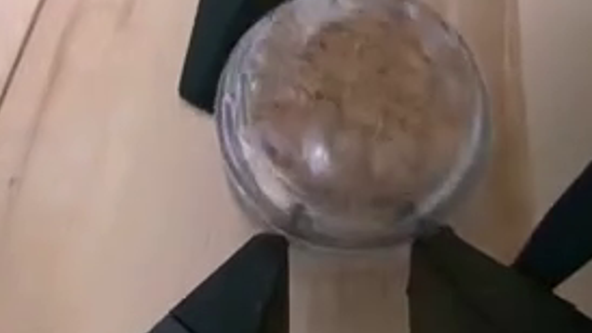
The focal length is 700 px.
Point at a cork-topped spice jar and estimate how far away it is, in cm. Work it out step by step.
Location: (355, 132)
Edges: (217, 116), (487, 116)
Size in the image = 487 - 217 = 270 px
Physical size ~ 3.4 cm
Depth = focal length * physical size / size in the image = 700 * 3.4 / 270 = 8.8 cm
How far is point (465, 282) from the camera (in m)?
0.082
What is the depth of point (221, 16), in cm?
10.5
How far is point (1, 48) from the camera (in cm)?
19.7
